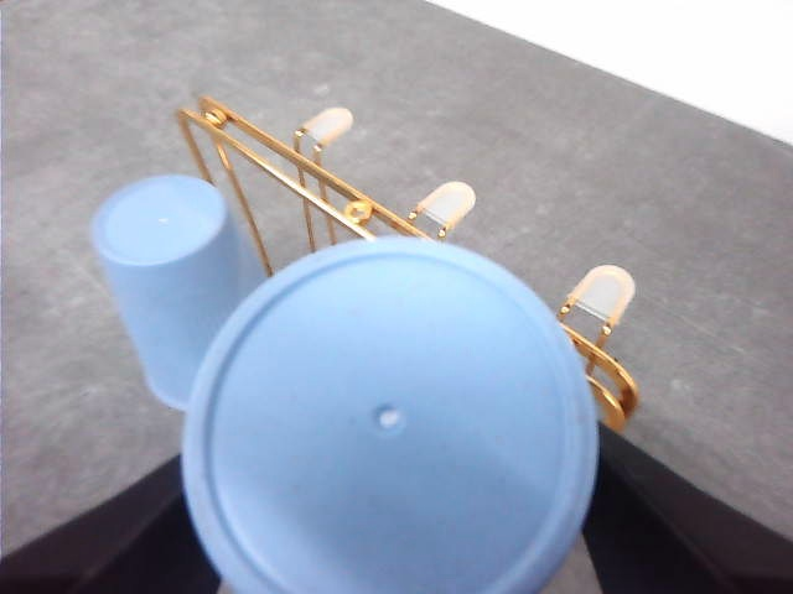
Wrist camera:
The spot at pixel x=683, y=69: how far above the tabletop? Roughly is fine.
It's 3cm up.

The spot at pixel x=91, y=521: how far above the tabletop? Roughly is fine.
Its height is 24cm.

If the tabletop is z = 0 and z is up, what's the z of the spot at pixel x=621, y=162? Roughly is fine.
Its height is 0cm.

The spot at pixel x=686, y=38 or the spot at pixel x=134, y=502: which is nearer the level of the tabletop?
It's the spot at pixel x=686, y=38.

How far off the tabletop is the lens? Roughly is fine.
It's 32cm up.

